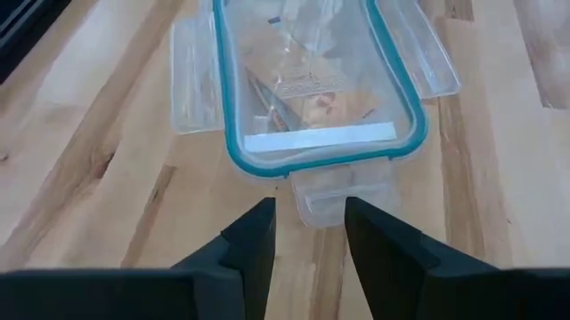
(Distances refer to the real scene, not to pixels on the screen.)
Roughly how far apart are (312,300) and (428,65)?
0.242 m

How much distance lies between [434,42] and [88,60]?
0.354m

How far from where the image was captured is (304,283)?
192mm

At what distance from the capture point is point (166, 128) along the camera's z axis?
0.250 metres

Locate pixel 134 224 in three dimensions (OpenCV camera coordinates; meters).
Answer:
(-0.112, 0.046, 0.211)

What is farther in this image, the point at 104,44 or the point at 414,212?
the point at 104,44

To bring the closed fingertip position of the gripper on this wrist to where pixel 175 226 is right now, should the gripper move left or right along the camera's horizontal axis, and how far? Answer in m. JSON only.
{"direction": "left", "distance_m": 0.092}

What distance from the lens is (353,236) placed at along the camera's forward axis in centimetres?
9.8

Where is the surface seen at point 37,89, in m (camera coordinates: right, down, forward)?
(-0.237, -0.070, 0.271)

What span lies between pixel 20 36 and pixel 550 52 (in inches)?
21.09

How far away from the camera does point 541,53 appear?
0.287 m

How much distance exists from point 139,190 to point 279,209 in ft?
0.361

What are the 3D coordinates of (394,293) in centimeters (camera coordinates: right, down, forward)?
(2.6, 3.2, 7.0)

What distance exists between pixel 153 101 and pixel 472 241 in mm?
284

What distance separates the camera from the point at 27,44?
294 mm

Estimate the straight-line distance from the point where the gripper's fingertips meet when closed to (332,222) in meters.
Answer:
0.107

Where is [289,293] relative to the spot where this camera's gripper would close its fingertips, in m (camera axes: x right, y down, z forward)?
(-0.008, 0.068, 0.080)

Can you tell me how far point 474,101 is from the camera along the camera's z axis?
0.261 meters

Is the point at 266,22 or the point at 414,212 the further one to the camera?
the point at 266,22

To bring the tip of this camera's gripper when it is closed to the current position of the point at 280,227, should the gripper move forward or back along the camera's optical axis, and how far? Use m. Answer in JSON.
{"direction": "forward", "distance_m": 0.100}

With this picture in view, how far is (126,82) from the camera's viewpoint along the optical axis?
0.901 ft

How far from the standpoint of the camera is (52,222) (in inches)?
8.34

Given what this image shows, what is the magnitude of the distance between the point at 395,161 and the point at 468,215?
0.065 meters

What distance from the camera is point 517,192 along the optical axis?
21.8 cm

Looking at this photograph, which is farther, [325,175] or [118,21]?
[118,21]
